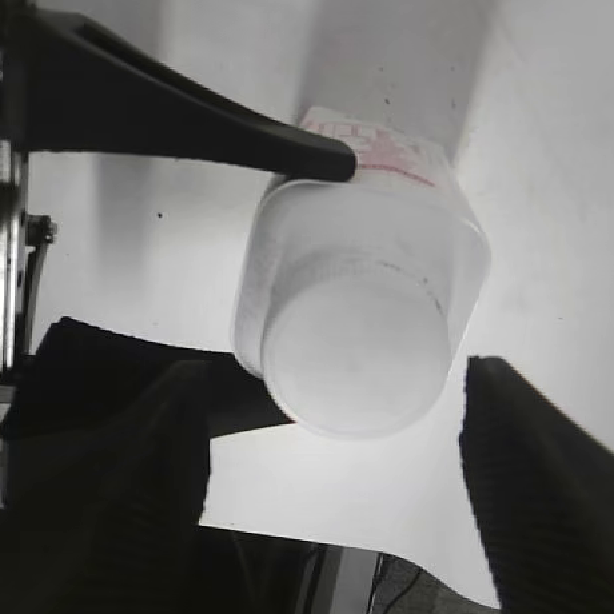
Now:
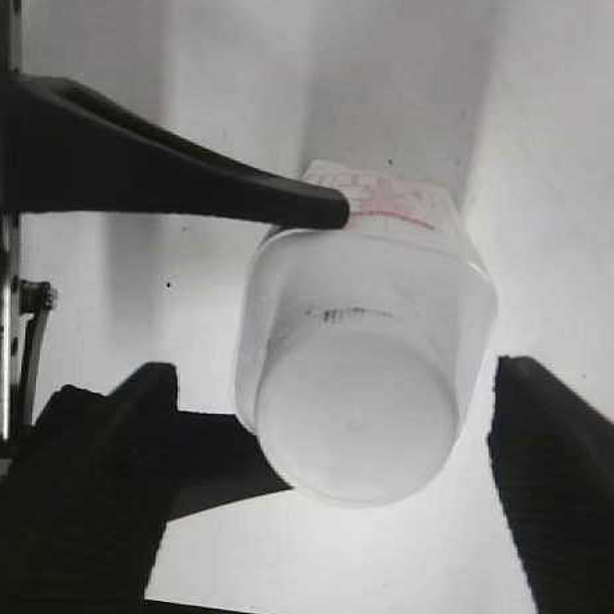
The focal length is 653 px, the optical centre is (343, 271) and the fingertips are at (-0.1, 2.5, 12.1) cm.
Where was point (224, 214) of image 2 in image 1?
[236, 161]
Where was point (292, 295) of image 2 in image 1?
[298, 244]
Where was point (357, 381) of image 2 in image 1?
[359, 329]
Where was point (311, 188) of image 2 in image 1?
[321, 137]
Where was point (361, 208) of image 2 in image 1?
[363, 161]
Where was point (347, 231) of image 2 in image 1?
[353, 184]
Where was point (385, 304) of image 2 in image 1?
[386, 256]
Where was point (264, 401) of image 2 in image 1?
[272, 345]
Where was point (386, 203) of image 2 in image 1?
[387, 157]
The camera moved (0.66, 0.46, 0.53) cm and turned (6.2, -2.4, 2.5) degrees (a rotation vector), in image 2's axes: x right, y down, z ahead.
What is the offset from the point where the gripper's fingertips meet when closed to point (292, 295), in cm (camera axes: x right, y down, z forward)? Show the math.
Same point in image 1: (298, 244)
Lens distortion: small
With the camera's turn undone = (298, 244) rotated by (-6.2, 2.4, -2.5) degrees = (326, 316)
Disparity in x = 326 - 292 = 34 px
Pixels from centre = 326 - 343 = -17 px
Depth = (focal length * move right - pixels from centre * move ahead) / disparity = (653 * 0.66 - (-17) * 0.53) / 34 = (430.98 - (-9.01)) / 34 = 439.99 / 34 = 12.9 cm
Right of the camera = (x - centre x) * depth / focal length = (292 - 343) * 12.9 / 653 = -1.0 cm
Down from the camera = (y - centre y) * depth / focal length = (295 - 271) * 12.9 / 653 = 0.5 cm
Offset = (right, down, depth) - fingertips = (-1.0, 0.5, 12.9) - (-0.1, 2.5, 12.1) = (-0.9, -2.0, 0.8) cm
Would closing now pinch that exact spot? no
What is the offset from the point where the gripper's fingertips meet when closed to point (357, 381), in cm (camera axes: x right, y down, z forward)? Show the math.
Same point in image 1: (359, 329)
Lens distortion: small
With the camera's turn undone = (359, 329) rotated by (-6.2, 2.4, -2.5) degrees = (391, 400)
Disparity in x = 391 - 357 = 34 px
Pixels from centre = 391 - 343 = 48 px
Depth = (focal length * move right - pixels from centre * move ahead) / disparity = (653 * 0.66 - 48 * 0.53) / 34 = (430.98 - 25.44) / 34 = 405.54 / 34 = 11.9 cm
Right of the camera = (x - centre x) * depth / focal length = (357 - 343) * 11.9 / 653 = 0.3 cm
Down from the camera = (y - centre y) * depth / focal length = (381 - 271) * 11.9 / 653 = 2.0 cm
Offset = (right, down, depth) - fingertips = (0.3, 2.0, 11.9) - (-0.1, 2.5, 12.1) = (0.4, -0.5, -0.2) cm
Would closing now pinch that exact spot? yes
